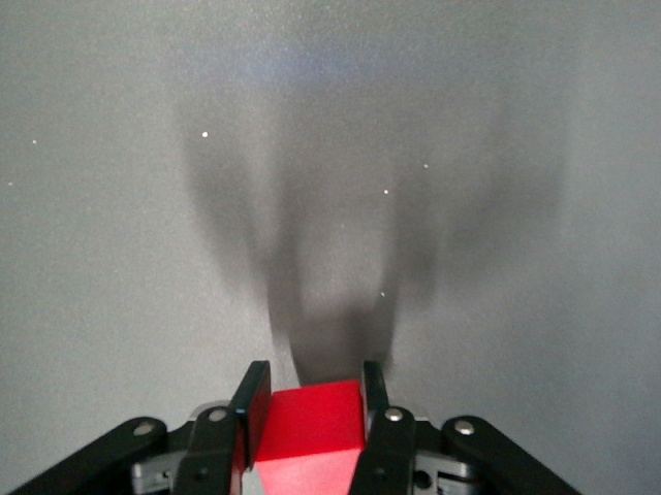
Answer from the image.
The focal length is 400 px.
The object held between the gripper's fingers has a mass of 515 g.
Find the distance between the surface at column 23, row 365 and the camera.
176 mm.

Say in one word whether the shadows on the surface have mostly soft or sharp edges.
Soft

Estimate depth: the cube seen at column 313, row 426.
129 mm.

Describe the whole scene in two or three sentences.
A black gripper with metal screws holds a red block between its two fingers at the bottom of the view. Behind it is a plain grey surface with a few tiny bright specks. Dark, overlapping shadows of the gripper spread across the middle of the surface.

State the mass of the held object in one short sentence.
The held object has a mass of 515 g.

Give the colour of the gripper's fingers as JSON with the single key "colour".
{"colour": "black"}

